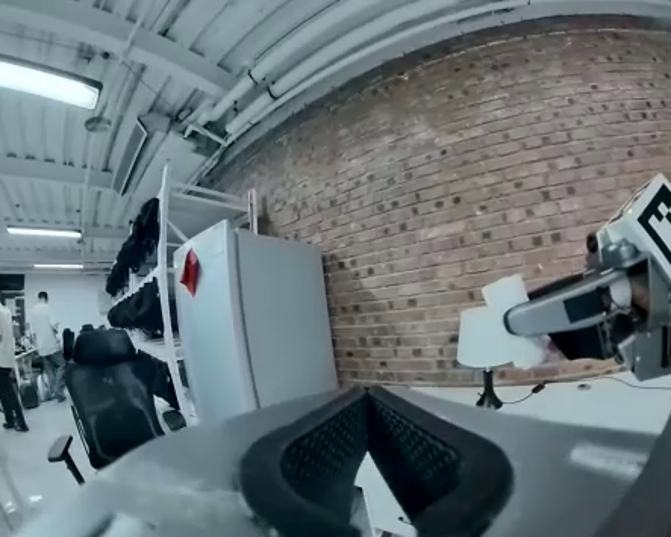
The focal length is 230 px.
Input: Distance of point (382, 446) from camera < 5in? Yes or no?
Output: yes
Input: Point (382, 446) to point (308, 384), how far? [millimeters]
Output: approximately 959mm
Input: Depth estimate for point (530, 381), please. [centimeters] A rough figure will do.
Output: approximately 67cm
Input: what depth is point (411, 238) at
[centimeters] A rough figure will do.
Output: approximately 97cm
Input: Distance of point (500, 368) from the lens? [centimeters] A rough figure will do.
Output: approximately 75cm
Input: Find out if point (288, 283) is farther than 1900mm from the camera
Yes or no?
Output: no
